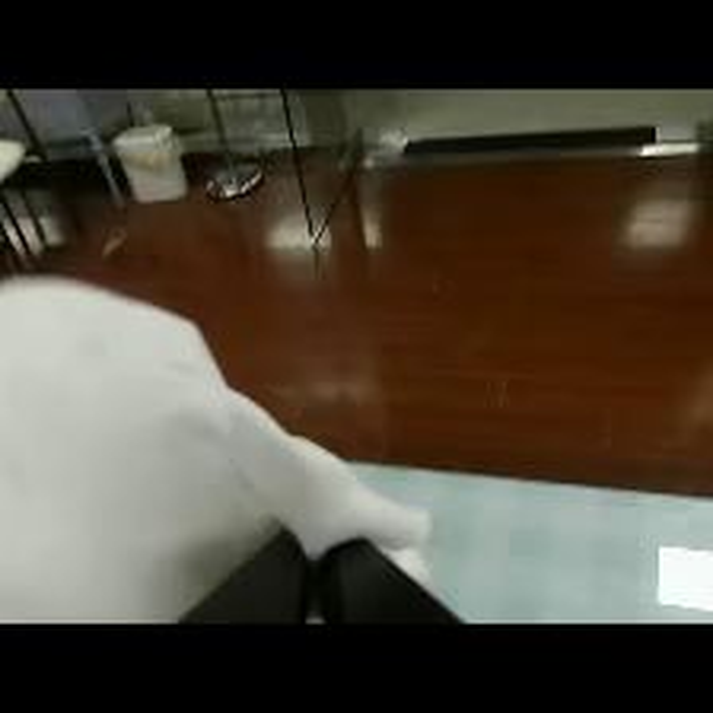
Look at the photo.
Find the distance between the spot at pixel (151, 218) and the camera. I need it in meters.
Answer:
2.59
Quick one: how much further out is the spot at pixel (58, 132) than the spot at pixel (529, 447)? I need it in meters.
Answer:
0.89
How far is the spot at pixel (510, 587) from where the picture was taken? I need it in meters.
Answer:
0.67
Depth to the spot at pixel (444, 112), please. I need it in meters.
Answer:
2.58
